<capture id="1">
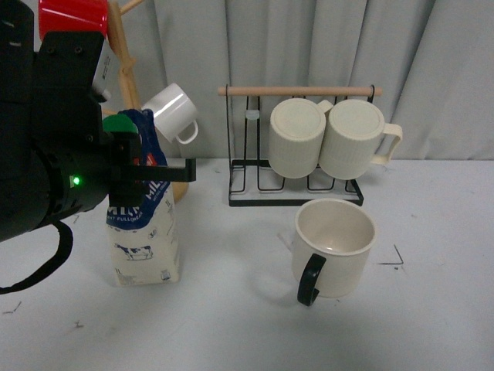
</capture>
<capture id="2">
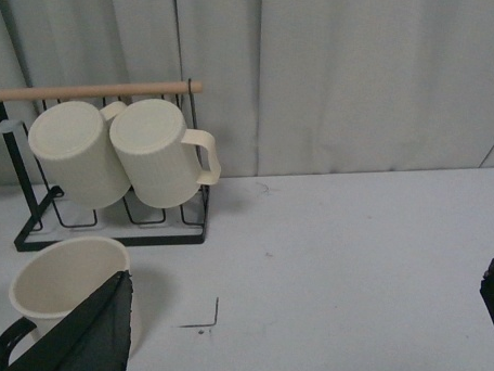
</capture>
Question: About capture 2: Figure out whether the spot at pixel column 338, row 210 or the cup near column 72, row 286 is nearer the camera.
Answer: the cup near column 72, row 286

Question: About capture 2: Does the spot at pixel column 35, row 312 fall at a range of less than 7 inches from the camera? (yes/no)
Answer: no

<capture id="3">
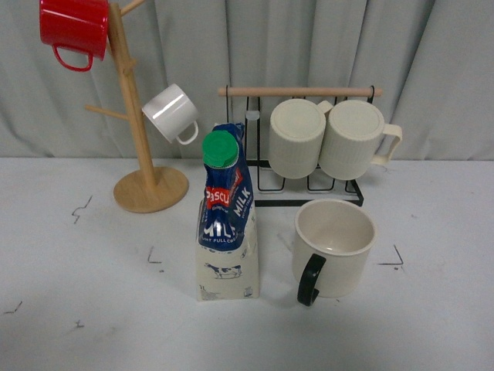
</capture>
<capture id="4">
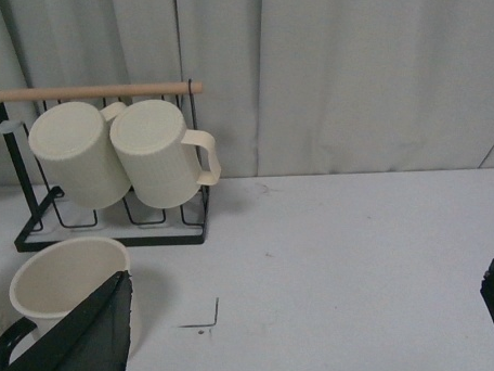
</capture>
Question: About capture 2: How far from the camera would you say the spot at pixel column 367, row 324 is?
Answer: approx. 16.0 inches

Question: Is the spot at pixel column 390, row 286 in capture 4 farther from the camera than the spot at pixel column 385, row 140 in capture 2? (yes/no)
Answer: no

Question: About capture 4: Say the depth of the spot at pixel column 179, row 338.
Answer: approx. 15.9 inches

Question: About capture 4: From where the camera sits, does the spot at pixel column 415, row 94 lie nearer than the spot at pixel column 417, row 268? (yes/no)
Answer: no

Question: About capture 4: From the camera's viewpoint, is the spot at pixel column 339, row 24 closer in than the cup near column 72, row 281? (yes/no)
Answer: no

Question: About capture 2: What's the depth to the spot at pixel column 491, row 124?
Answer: approx. 22.7 inches

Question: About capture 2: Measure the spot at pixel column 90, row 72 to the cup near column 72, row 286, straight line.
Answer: approx. 10.5 inches

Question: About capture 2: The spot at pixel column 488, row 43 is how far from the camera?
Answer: approx. 20.0 inches

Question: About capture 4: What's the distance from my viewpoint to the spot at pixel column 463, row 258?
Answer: approx. 18.9 inches

